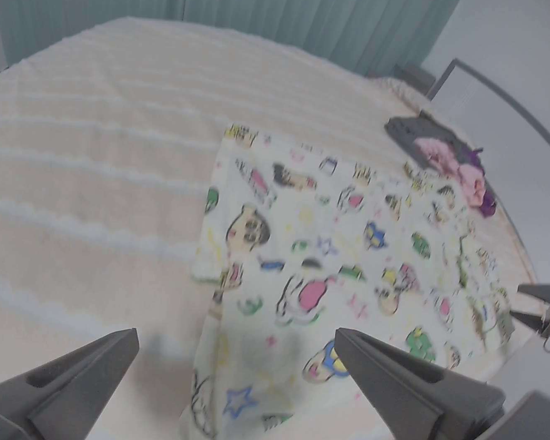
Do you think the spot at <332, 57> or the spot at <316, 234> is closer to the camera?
spot at <316, 234>

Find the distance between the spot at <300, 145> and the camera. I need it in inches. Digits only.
13.4

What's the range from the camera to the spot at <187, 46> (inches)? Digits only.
20.2

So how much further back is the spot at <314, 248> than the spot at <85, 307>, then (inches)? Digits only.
4.4

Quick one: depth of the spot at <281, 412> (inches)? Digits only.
4.8

